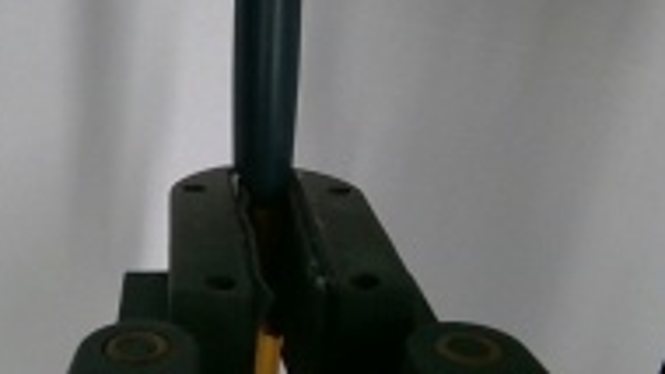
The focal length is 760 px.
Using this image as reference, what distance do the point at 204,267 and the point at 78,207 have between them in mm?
70

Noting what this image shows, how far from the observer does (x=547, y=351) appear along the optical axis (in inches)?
7.38

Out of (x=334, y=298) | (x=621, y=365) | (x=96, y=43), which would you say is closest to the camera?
(x=334, y=298)

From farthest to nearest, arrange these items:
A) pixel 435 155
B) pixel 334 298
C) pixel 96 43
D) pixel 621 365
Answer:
pixel 621 365, pixel 435 155, pixel 96 43, pixel 334 298

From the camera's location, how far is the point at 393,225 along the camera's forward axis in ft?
0.55

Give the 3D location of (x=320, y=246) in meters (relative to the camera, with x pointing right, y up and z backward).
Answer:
(-0.002, -0.007, -0.090)

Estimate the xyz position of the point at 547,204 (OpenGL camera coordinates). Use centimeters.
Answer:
(4.6, -0.4, -17.7)

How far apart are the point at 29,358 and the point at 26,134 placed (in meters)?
0.05

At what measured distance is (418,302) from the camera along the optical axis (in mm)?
83

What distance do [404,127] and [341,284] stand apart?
0.08m

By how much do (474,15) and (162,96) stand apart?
6.5 centimetres

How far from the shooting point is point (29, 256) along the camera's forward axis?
143mm

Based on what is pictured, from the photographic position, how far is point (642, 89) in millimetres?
177

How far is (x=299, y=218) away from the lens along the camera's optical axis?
0.322 feet

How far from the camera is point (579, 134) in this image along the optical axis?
0.575ft

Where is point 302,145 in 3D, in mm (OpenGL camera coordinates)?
(-7, 8, -156)

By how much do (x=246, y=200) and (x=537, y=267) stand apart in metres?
0.10

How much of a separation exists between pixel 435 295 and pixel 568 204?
3.6 centimetres

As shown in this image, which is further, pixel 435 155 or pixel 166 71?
pixel 435 155

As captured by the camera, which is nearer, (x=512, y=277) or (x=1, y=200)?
(x=1, y=200)

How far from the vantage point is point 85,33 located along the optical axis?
0.14m

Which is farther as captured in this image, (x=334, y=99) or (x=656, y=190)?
(x=656, y=190)

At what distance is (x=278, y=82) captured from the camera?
0.10 m
